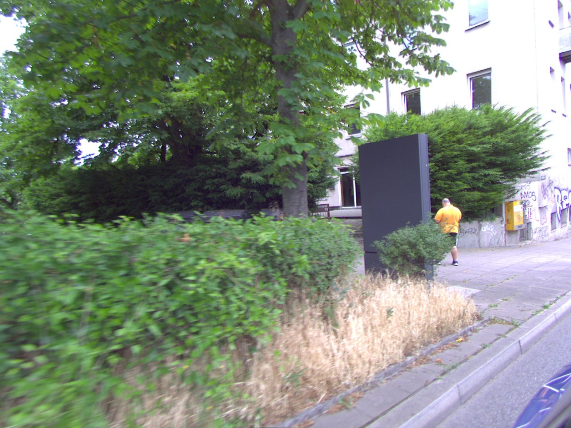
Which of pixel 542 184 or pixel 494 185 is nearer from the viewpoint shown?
pixel 494 185

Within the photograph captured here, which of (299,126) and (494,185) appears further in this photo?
(494,185)

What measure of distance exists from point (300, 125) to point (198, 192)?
6.96 m

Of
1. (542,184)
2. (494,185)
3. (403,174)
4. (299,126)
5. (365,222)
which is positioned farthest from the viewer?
(542,184)

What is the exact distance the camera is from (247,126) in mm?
5142

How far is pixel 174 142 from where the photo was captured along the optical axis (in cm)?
1410

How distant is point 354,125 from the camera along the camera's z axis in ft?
13.0

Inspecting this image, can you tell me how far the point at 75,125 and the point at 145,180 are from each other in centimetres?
245

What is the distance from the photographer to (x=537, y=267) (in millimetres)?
8559

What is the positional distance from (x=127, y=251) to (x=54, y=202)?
347 cm

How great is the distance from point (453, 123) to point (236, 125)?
351 inches

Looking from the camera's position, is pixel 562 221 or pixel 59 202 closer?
pixel 59 202

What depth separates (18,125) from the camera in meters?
9.61

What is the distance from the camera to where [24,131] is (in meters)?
9.77

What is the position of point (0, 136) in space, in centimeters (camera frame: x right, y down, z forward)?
(-802, -211, 958)

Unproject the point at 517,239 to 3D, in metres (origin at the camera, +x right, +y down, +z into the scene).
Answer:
(8.62, 0.90, 13.59)

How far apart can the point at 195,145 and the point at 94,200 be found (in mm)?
4220

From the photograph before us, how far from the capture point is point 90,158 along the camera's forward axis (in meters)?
9.85

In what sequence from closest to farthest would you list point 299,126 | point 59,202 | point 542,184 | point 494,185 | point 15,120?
point 299,126 → point 15,120 → point 494,185 → point 59,202 → point 542,184

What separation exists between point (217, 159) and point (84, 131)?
3.83 metres

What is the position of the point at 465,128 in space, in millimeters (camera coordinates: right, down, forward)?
(5836, -2680, 11761)

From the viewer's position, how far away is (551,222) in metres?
15.3

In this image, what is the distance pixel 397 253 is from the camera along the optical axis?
4.45 meters
